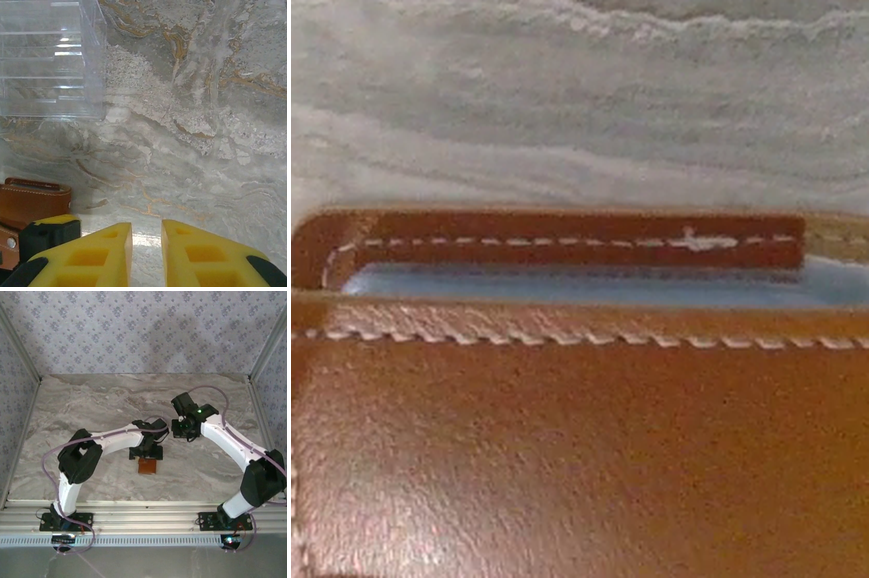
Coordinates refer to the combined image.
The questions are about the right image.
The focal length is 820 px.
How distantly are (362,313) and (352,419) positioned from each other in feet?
0.039

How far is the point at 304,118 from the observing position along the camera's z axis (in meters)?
0.087

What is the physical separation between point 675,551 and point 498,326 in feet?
0.100

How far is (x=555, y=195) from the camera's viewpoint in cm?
9.2

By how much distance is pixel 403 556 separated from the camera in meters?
0.088

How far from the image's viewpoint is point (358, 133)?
88mm

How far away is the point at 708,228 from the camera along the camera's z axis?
9.0 centimetres

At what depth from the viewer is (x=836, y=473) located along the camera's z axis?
0.082 metres

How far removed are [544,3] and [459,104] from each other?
0.014 m

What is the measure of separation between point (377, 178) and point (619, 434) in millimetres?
39

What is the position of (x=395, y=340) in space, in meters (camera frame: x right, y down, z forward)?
(-0.018, 0.005, 0.078)

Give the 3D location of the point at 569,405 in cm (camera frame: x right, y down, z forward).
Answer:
(-0.1, 1.1, 7.9)

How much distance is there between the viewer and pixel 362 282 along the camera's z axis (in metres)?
0.086

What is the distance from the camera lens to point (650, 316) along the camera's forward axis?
0.076 m
